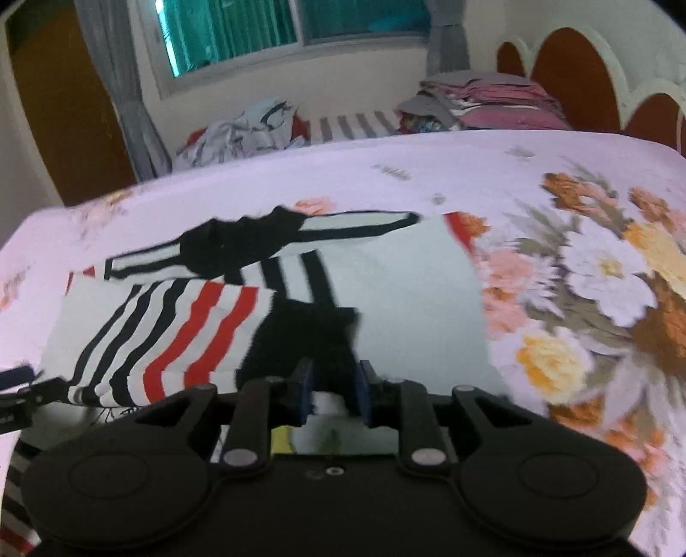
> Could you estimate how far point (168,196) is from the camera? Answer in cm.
Estimated at 47 cm.
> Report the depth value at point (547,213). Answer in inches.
Around 12 in.
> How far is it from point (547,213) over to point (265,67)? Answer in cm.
About 177 cm.
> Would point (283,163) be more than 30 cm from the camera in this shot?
Yes
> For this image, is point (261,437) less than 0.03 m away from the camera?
No
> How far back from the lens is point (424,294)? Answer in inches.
Roughly 10 in.
